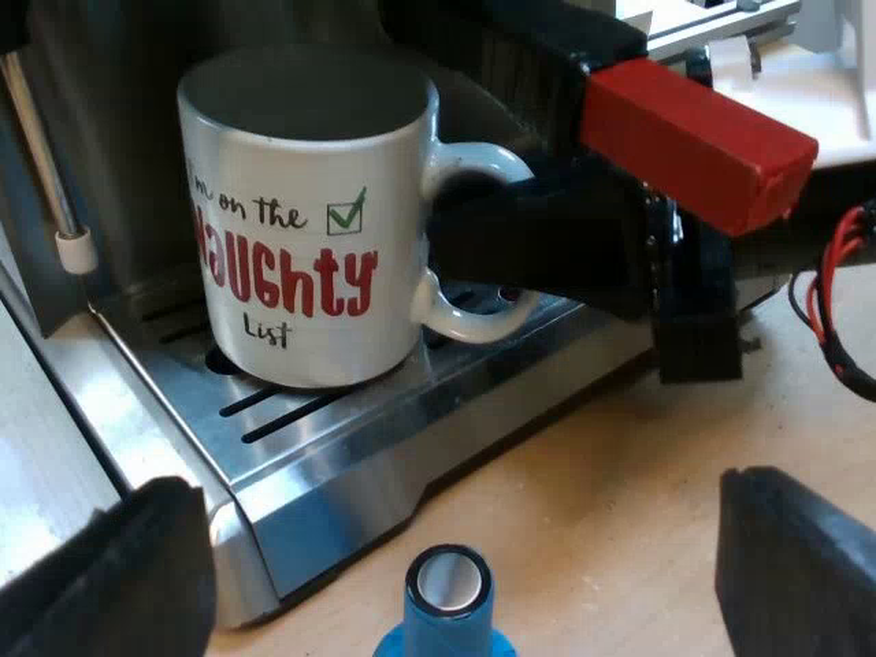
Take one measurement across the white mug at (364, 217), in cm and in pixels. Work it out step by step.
Real span ≈ 11.1 cm
Opposite edges: (341, 49), (386, 369)
Apparent span = √((386 − 341)² + (369 − 49)²) = 323 px
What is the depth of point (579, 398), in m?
0.379
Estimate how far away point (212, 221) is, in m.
0.258
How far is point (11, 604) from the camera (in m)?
0.083
